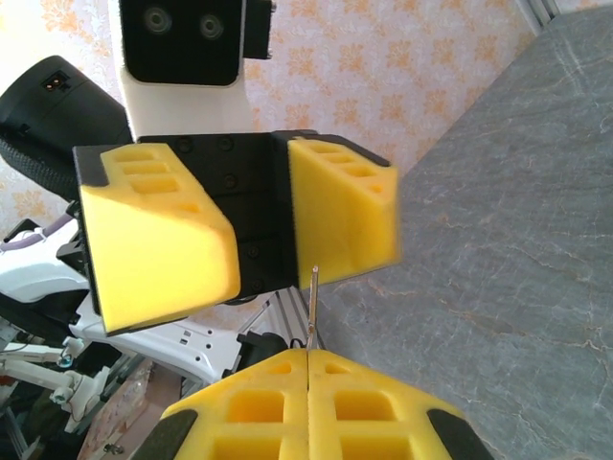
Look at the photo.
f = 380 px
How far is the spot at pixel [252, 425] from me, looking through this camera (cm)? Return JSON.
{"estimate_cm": 6}
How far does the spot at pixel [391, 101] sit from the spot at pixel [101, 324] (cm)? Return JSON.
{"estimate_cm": 61}
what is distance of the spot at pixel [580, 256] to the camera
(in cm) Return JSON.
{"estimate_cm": 38}
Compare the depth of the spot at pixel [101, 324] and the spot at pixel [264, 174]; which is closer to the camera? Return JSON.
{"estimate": "spot at pixel [264, 174]"}
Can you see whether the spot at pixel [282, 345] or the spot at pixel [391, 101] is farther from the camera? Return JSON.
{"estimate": "spot at pixel [391, 101]"}
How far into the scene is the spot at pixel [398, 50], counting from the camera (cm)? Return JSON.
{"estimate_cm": 70}
